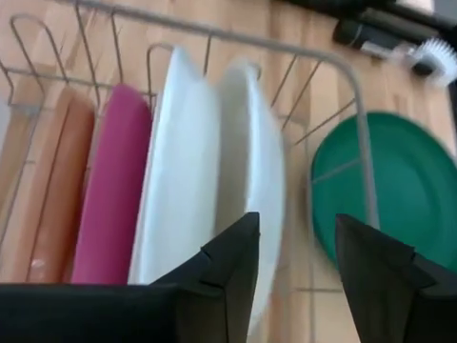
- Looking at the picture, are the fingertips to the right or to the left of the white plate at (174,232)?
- right
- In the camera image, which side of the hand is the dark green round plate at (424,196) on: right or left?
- right
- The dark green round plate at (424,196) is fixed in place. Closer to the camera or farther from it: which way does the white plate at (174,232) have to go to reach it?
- farther
